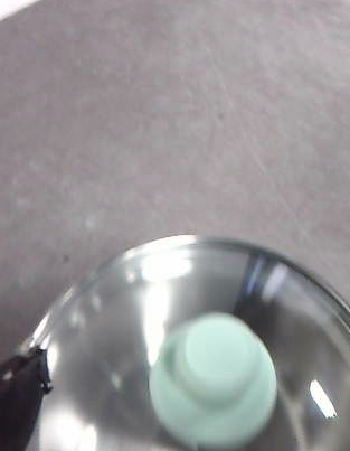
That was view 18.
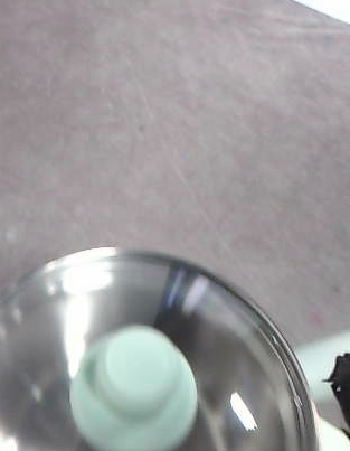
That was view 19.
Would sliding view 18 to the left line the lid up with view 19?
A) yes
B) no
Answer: A)
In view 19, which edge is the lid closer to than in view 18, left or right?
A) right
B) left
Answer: B)
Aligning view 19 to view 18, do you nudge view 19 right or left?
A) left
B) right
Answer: B)
